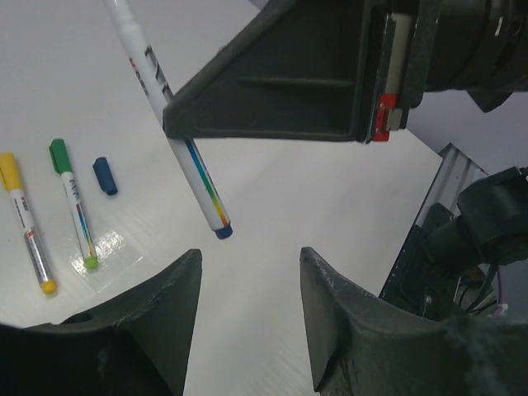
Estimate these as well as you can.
Seen from the camera, in which direction would pushing the small blue plastic cap @ (x=101, y=168) sideways first bring it nearer to the yellow-ended pen @ (x=10, y=173): right or left? -> left
If a cursor that belongs on the yellow-ended pen @ (x=10, y=173) sat on the small blue plastic cap @ (x=101, y=168) instead, which way would it be off, right or left? -> right
Within the frame, could more equal-width items be lined up side by side to the right of the green-ended pen @ (x=58, y=148) than to its left? -> yes
